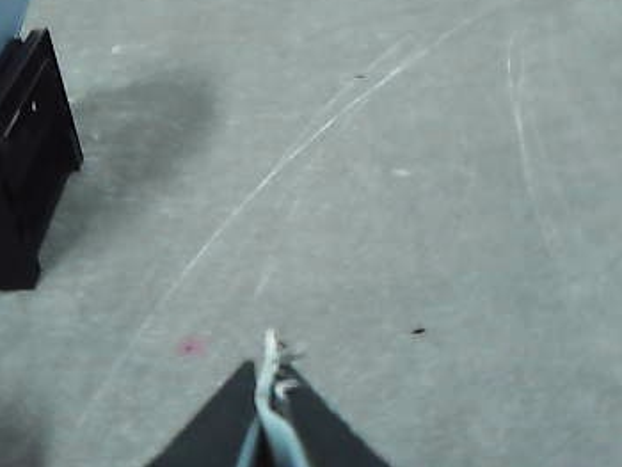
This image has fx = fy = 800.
<question>how far is it the surface at (x=57, y=96) to the surface at (x=477, y=180)
1: 55 mm
2: 110 mm
3: 219 mm</question>
<answer>3: 219 mm</answer>
<question>Looking at this photo, is the surface at (x=393, y=311) or the surface at (x=477, y=180) farther from where the picture was taken?
1: the surface at (x=477, y=180)
2: the surface at (x=393, y=311)</question>
<answer>1: the surface at (x=477, y=180)</answer>
<question>In this picture, how far from the camera is the surface at (x=146, y=174)?
1: 628 mm
2: 431 mm</question>
<answer>2: 431 mm</answer>
<question>Camera distance of the surface at (x=57, y=96)?
1: 662 mm
2: 412 mm</question>
<answer>2: 412 mm</answer>
<question>I want to know how far the surface at (x=313, y=213) is from the camera.
1: 182 mm
2: 388 mm</question>
<answer>2: 388 mm</answer>
<question>distance from camera to the surface at (x=285, y=416)?
1: 321 mm
2: 554 mm
3: 185 mm
4: 107 mm</question>
<answer>4: 107 mm</answer>
